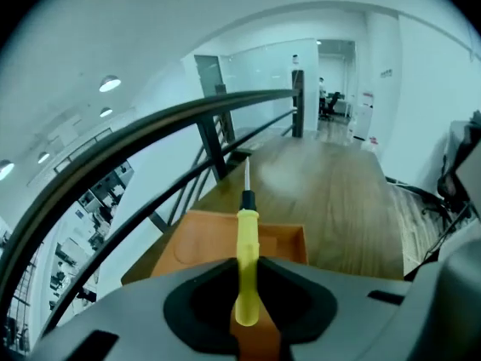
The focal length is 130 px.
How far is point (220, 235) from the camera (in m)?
0.227
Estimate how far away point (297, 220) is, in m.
0.301
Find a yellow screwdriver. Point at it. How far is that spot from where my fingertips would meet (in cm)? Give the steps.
Where the fingertips would meet: at (255, 255), depth ≈ 11.0 cm
Yellow screwdriver: at (247, 304), depth ≈ 9.1 cm
Forward = object depth - fingertip depth = 9.1 - 11.0 = -1.9 cm
Right of the fingertips ≈ -0.7 cm
Down from the fingertips ≈ 4.0 cm
Total distance = √(forward² + right² + down²) = √((-1.9)² + (-0.7)² + 4.0²) = 4.5 cm
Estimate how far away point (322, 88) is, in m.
3.656
